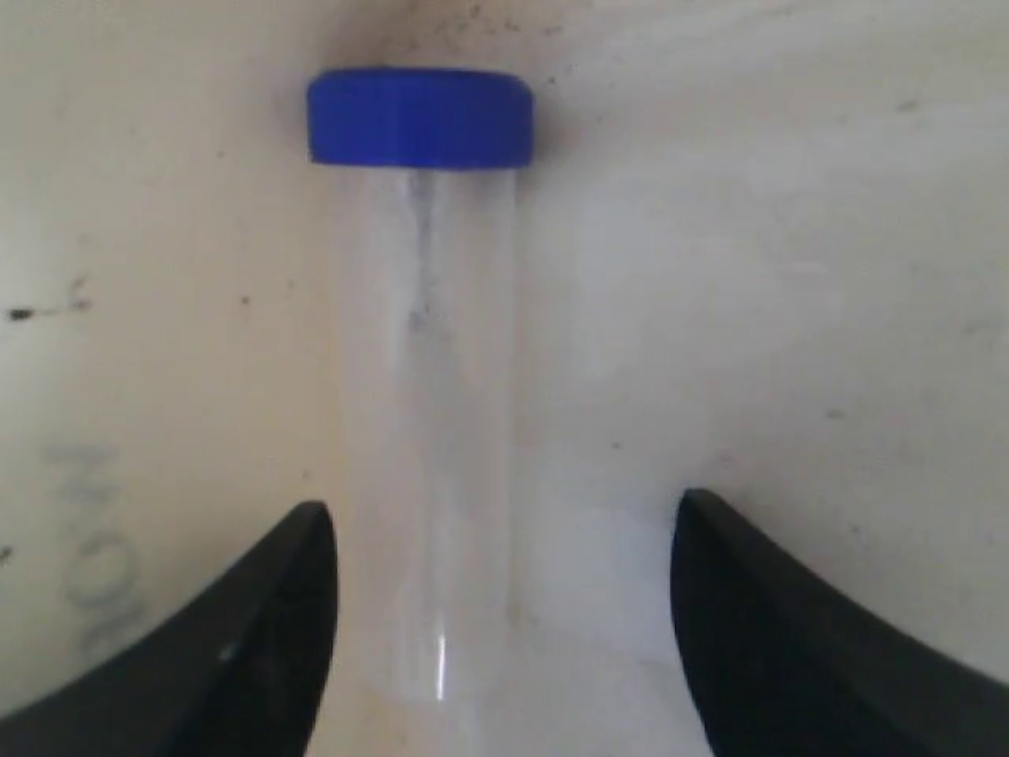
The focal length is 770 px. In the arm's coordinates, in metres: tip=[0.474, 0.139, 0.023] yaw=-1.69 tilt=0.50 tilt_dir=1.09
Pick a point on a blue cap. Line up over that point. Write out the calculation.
Blue cap: at (446, 119)
Spot straight below the gripper: (540, 515)
Offset right in the image ~ -0.003 m
Offset up in the image ~ 0.063 m
Image right, in the arm's axes = (cos(yaw), sin(yaw)) = (cos(-1.69), sin(-1.69)) = (-0.119, -0.993)
Image up, in the arm's axes = (-sin(yaw), cos(yaw)) = (0.993, -0.119)
Move = offset right * image right + offset up * image up = -0.003 * (-0.119, -0.993) + 0.063 * (0.993, -0.119) = (0.063, -0.005) m
Target = tip + move = (0.474, 0.139) + (0.063, -0.005) = (0.537, 0.134) m
Distance to move = sqrt(0.063**2 + (-0.005)**2) = 0.063 m
Lined up already (within 0.02 m)? 0.063 >= 0.02, so no
